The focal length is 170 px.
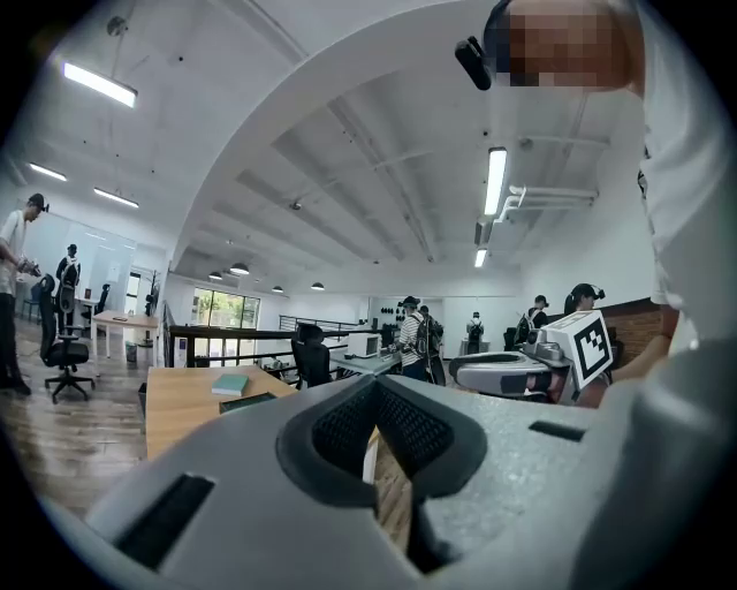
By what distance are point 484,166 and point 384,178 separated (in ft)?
4.988

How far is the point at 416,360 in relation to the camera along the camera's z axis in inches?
82.55

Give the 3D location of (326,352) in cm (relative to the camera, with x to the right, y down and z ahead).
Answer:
(-33.4, 45.4, 126.9)

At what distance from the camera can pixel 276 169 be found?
2.513 m

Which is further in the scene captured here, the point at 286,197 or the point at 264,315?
the point at 264,315

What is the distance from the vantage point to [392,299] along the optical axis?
6.156m

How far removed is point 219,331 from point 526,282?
6786 millimetres

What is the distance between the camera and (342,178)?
8.527 ft

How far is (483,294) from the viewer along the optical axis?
5098mm

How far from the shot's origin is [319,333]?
133.9 centimetres

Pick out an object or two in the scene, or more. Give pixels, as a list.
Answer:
- box (248,401)

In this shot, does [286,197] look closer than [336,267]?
Yes

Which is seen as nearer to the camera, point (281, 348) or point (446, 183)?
point (446, 183)

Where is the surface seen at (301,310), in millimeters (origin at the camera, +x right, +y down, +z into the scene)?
(-2595, 673, 6268)

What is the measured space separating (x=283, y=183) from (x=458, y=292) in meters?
5.667

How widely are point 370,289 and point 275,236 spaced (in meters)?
3.563

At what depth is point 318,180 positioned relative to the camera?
269.7cm

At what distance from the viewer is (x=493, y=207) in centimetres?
205.4
